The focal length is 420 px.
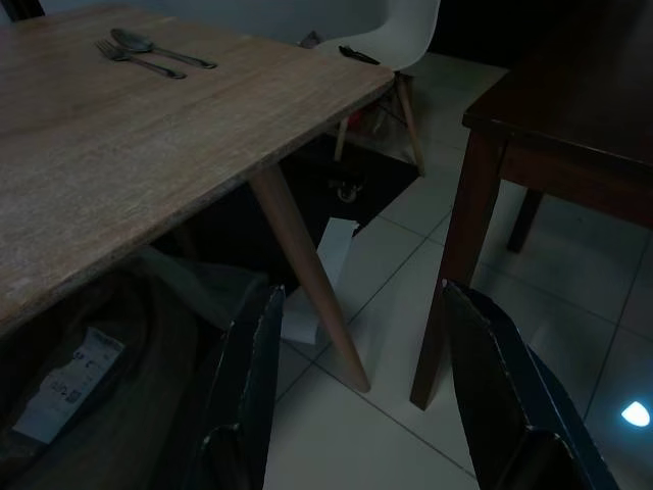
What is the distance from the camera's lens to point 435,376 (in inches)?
30.79

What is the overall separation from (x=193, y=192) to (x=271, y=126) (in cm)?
11.2

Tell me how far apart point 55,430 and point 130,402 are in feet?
0.33

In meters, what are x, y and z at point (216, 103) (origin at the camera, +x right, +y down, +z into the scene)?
(-0.117, -0.142, 0.435)

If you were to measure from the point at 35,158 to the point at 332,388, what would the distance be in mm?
730

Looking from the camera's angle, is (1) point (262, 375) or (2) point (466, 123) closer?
(1) point (262, 375)

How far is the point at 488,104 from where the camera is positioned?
47.5cm

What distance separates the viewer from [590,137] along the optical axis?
16.32 inches

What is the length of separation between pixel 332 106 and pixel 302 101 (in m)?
0.03

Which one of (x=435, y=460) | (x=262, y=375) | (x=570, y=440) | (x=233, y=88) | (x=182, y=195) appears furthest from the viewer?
(x=435, y=460)

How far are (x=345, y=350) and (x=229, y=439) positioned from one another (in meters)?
0.75

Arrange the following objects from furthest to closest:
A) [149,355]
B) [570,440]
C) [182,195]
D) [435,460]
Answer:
1. [435,460]
2. [149,355]
3. [182,195]
4. [570,440]

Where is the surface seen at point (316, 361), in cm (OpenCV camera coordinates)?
(-2.9, 28.1, 96.9)

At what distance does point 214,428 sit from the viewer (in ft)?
0.21

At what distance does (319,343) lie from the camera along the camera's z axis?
1006 mm

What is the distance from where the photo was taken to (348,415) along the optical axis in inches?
34.49

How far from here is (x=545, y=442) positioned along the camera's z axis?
0.07 m

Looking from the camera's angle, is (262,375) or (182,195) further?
(182,195)

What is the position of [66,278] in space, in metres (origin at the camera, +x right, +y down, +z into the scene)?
(-0.160, 0.023, 0.254)

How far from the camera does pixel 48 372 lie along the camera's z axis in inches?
20.63

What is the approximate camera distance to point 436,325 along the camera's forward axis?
694 mm

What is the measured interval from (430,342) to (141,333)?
1.552 feet

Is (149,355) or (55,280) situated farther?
(149,355)
